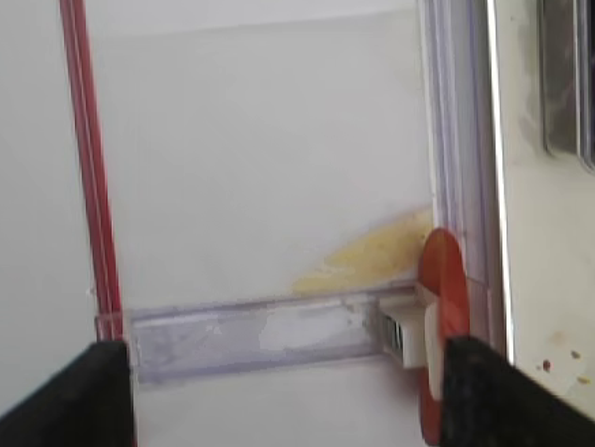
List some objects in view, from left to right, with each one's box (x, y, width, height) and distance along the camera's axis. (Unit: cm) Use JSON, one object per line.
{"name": "white plastic block", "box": [377, 298, 51, 71], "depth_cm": 28.6}
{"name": "red oval object", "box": [418, 228, 52, 218], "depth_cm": 28.6}

